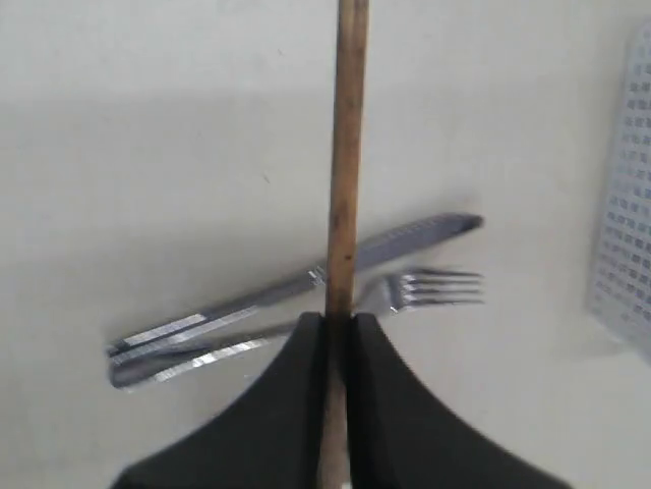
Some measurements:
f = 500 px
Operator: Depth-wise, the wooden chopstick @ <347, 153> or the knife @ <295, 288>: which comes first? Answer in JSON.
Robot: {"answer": "wooden chopstick"}
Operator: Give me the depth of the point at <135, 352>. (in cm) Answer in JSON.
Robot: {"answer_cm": 26.2}
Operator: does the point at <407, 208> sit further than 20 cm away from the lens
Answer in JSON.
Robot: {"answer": true}
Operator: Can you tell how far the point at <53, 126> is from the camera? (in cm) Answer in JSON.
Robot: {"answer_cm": 22.2}
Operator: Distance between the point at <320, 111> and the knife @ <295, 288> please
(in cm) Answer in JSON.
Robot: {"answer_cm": 9.6}
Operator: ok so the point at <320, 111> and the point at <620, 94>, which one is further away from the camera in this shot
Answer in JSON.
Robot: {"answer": "point at <620, 94>"}
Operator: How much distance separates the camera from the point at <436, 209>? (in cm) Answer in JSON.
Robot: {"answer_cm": 28.4}
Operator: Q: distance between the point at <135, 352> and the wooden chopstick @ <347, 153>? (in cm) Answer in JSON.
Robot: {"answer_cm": 20.4}
